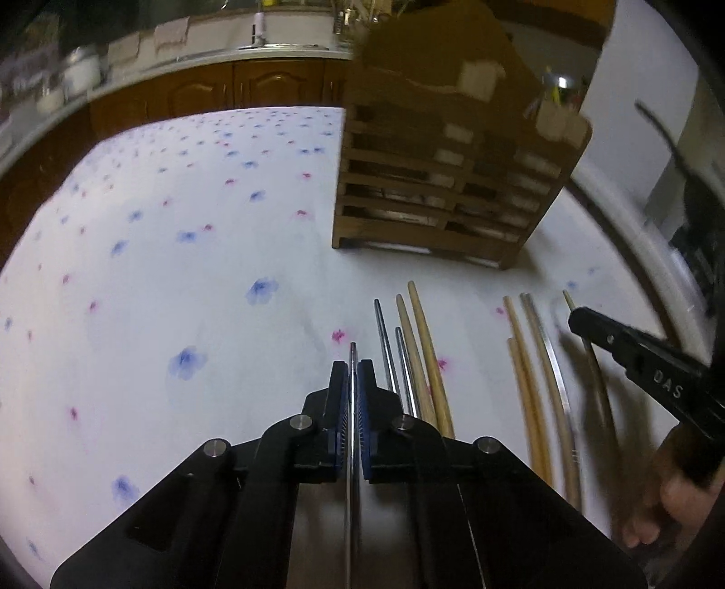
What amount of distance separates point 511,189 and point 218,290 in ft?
0.604

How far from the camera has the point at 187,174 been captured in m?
0.216

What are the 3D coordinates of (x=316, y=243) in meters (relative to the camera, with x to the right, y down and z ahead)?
(-0.022, -0.035, 0.181)

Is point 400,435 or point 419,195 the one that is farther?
point 419,195

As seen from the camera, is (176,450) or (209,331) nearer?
(176,450)

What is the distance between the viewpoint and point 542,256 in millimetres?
218

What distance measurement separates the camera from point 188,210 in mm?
186

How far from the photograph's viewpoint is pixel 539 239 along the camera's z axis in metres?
0.234

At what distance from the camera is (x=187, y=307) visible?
0.139 meters

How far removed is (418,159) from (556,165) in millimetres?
89

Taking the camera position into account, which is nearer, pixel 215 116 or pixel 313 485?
pixel 313 485

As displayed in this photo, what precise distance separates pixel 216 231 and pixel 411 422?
0.172 meters

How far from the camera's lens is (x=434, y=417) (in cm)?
12.5

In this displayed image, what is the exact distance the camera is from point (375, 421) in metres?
0.073

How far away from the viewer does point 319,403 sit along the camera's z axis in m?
0.083

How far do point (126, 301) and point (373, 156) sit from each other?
0.168 metres

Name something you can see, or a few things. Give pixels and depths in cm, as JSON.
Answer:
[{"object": "thin metal chopstick", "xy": [352, 351], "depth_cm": 13.6}, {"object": "slatted wooden utensil holder", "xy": [449, 181], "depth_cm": 14.1}]

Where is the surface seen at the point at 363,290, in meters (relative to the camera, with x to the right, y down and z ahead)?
(0.008, -0.004, 0.165)
